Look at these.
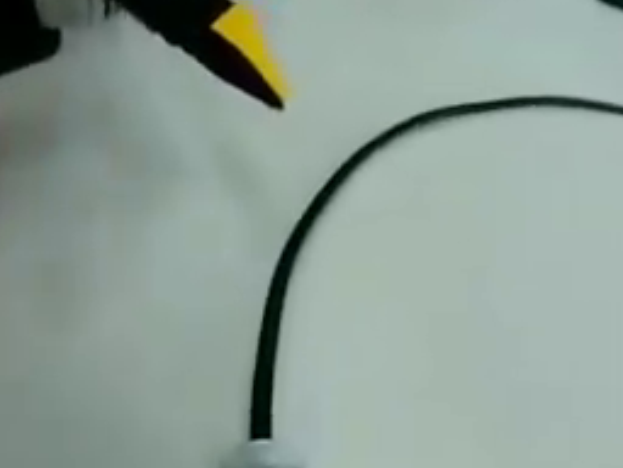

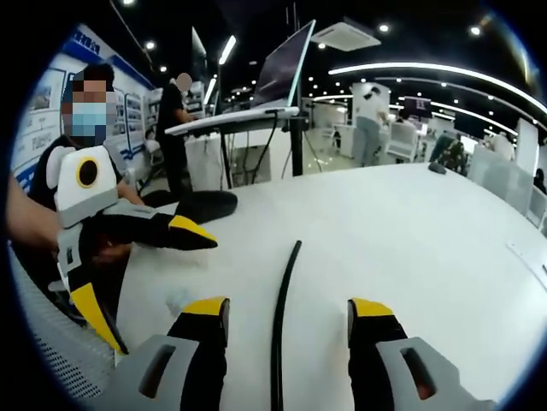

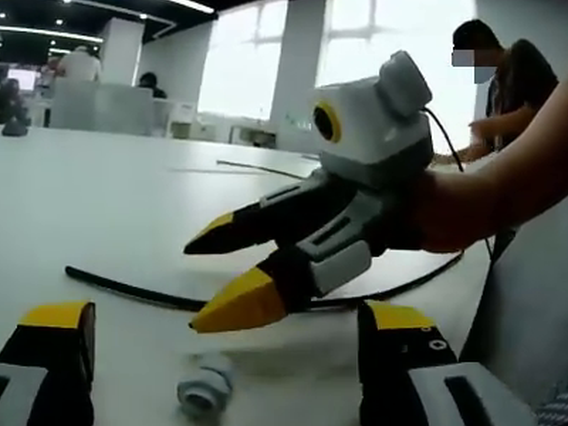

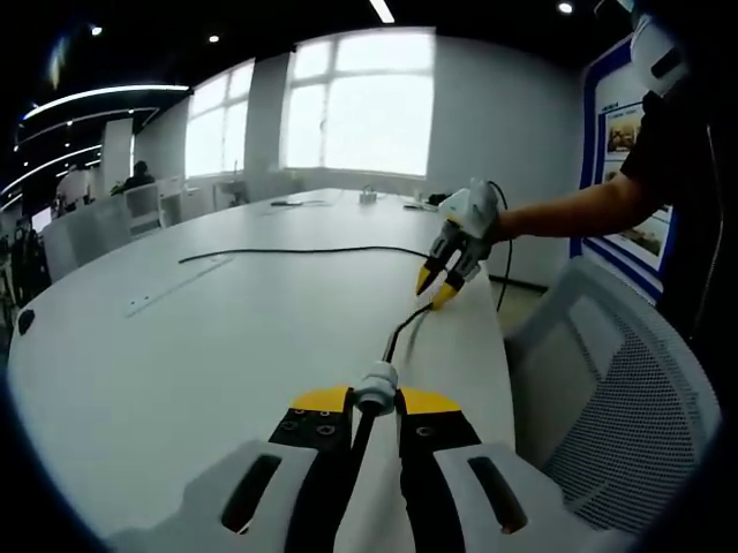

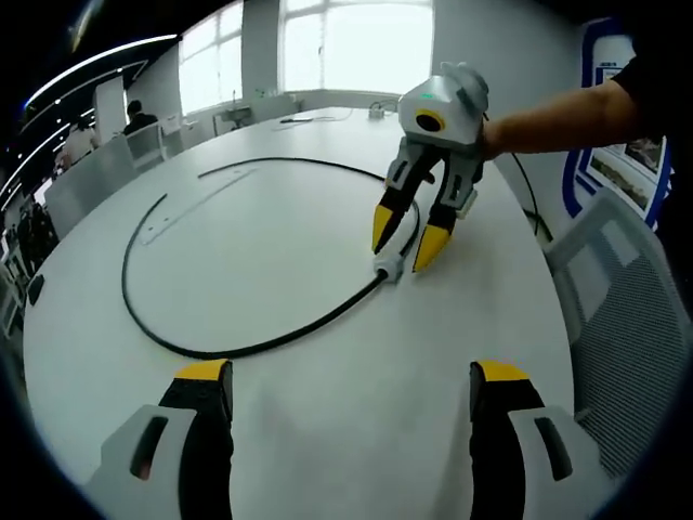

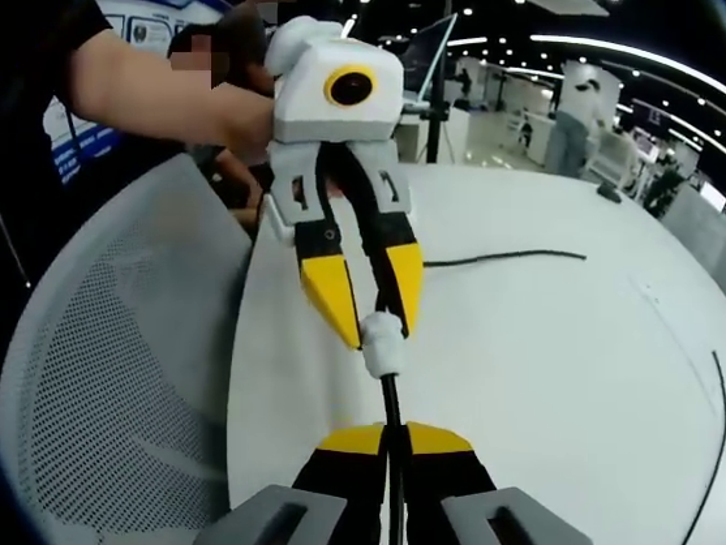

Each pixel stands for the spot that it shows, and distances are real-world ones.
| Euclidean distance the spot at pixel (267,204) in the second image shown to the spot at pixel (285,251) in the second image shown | 11.6cm. |
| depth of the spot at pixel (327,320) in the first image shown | 18.4cm. |
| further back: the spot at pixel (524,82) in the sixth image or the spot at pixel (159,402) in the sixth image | The spot at pixel (524,82) in the sixth image. |
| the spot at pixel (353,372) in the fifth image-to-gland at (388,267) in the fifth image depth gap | 6.4cm. |
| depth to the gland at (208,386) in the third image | 11.2cm. |
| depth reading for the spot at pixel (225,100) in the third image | 422.7cm. |
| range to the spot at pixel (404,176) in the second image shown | 43.2cm. |
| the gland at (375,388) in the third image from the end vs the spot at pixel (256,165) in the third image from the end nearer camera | The gland at (375,388) in the third image from the end. |
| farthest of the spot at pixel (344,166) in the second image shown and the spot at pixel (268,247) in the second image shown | The spot at pixel (344,166) in the second image shown. |
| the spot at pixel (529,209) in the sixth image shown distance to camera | 45.5cm. |
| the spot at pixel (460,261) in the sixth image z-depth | 32.4cm. |
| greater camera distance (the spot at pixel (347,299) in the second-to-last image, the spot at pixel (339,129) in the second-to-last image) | The spot at pixel (339,129) in the second-to-last image. |
